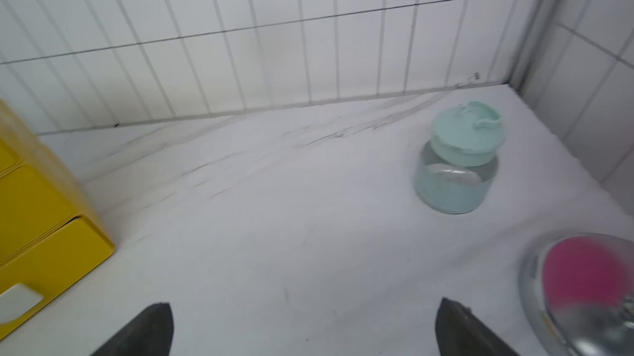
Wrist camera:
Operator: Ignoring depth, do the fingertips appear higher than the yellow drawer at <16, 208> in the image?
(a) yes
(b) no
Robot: b
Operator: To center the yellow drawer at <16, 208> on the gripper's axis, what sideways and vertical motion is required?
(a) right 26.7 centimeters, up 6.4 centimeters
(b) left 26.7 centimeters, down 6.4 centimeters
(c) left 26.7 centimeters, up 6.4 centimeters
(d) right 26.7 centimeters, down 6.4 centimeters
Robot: b
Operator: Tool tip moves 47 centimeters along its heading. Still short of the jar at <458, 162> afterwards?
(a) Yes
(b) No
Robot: b
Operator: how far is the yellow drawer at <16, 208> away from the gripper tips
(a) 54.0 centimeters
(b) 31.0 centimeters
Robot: b
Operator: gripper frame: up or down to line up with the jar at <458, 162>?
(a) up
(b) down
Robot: b
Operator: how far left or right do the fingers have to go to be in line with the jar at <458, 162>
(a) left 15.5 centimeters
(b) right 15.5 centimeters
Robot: b
